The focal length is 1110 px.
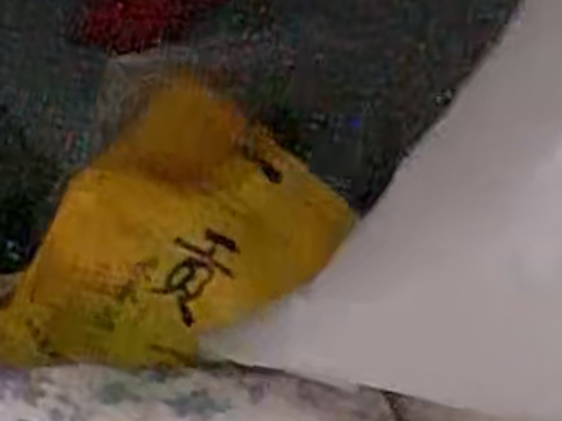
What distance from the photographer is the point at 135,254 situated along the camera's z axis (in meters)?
1.081

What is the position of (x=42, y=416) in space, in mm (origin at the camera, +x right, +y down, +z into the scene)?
(-162, 142, 748)

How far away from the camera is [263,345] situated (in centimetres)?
74.3

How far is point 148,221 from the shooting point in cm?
107.0

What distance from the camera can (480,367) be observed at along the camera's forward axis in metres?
0.697

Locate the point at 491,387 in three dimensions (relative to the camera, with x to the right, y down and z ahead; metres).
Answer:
(0.123, 0.107, 0.714)

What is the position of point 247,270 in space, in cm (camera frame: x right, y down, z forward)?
(-3.4, 5.7, 107.4)

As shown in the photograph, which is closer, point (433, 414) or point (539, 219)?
point (539, 219)

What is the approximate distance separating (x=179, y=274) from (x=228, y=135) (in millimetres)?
155

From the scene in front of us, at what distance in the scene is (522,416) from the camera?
73.2 centimetres

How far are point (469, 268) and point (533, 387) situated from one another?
132 millimetres

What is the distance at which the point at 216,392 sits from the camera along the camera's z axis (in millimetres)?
806

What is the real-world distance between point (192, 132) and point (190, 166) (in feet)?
0.123

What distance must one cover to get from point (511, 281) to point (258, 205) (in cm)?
45.9

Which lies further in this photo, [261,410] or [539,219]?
[261,410]

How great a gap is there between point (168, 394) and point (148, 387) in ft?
0.053

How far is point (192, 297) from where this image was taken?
1078 mm

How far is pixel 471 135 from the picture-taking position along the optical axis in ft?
1.678

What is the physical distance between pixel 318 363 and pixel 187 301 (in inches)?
13.86

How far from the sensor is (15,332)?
1105 millimetres
